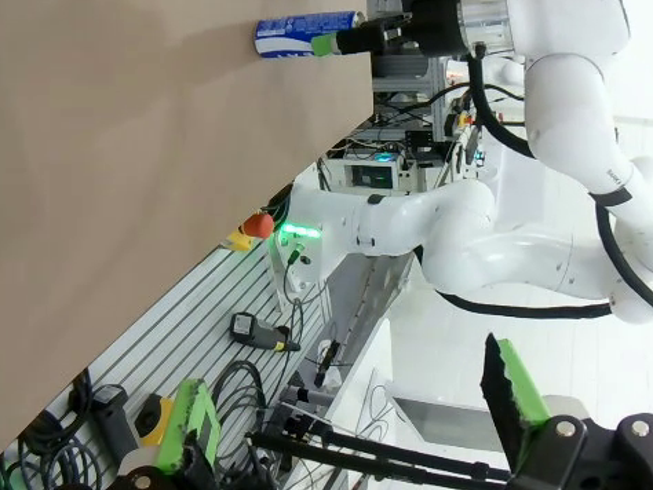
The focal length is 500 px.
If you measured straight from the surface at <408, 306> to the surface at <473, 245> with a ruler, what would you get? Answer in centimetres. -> approximately 368.7 centimetres
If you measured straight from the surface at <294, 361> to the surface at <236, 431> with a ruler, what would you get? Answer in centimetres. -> approximately 23.3 centimetres
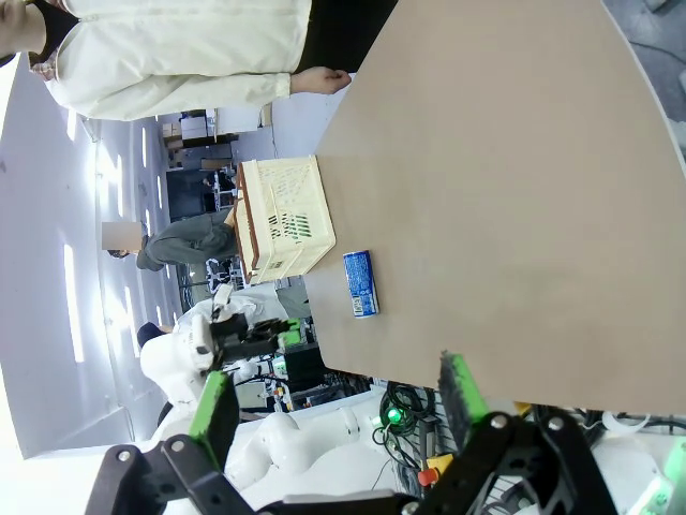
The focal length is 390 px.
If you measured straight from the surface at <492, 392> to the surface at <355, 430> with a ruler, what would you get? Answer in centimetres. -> approximately 66.4 centimetres
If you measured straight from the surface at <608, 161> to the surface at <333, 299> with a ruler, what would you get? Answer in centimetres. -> approximately 83.4 centimetres
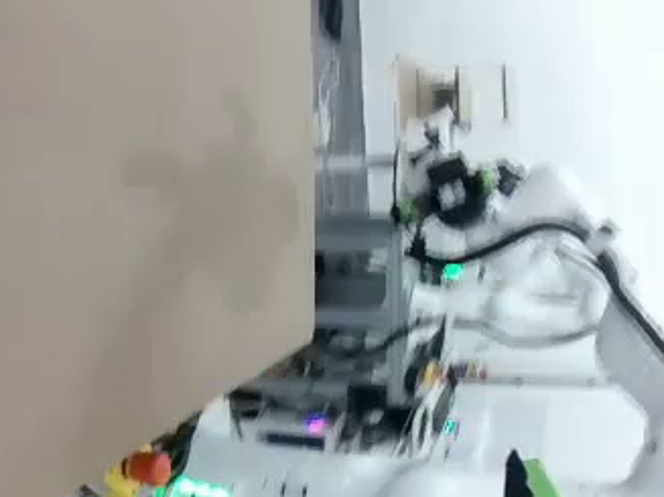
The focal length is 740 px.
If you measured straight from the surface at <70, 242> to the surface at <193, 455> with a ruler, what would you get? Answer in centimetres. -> approximately 50.3 centimetres
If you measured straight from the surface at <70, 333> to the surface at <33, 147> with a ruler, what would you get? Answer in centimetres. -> approximately 14.6 centimetres
